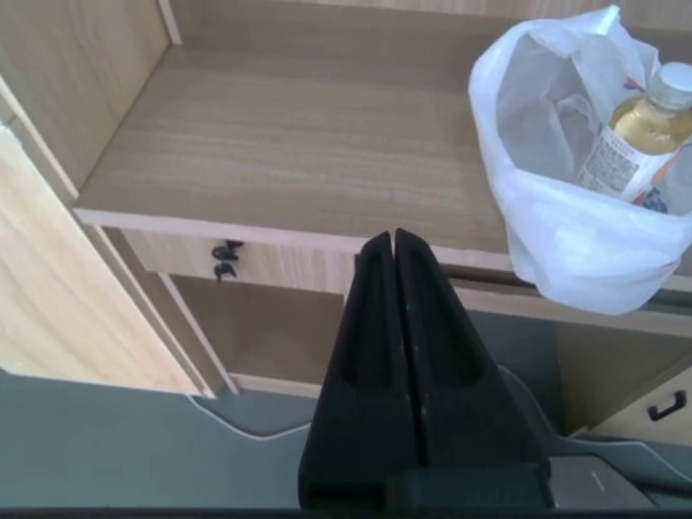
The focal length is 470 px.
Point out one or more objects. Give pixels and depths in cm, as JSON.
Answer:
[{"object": "bag", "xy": [562, 229], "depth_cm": 44.6}]

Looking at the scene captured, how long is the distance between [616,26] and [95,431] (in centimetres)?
123.7

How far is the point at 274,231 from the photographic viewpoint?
0.532 m

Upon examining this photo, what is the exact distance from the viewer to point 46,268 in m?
0.669

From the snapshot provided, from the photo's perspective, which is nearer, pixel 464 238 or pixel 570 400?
pixel 464 238

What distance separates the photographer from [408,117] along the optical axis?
0.636 m

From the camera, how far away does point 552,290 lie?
47.1cm

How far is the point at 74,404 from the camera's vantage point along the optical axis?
1.137m

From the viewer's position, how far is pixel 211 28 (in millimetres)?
756

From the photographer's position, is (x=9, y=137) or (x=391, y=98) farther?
(x=391, y=98)

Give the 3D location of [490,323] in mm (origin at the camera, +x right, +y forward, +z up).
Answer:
(387, 1273, -172)

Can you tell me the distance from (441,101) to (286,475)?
841 mm

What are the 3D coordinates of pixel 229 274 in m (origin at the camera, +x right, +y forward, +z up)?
(-0.150, 0.612, -0.020)

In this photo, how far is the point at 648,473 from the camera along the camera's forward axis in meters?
1.058

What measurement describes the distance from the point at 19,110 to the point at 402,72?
481 millimetres

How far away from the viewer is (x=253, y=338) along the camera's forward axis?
110.4 centimetres

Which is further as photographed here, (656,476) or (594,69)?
(656,476)

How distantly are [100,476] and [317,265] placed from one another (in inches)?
32.24
